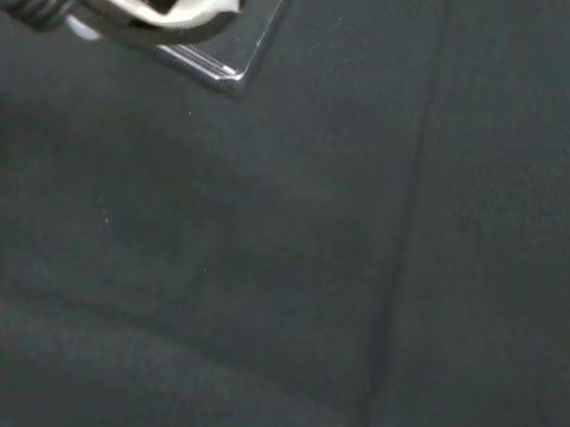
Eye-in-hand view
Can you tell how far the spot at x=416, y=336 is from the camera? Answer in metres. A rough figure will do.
0.37 m
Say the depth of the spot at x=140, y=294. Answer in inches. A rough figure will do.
13 in
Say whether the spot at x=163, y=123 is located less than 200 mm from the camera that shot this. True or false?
false
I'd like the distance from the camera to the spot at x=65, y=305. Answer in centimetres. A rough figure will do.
31 cm
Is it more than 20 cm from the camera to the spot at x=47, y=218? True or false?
true
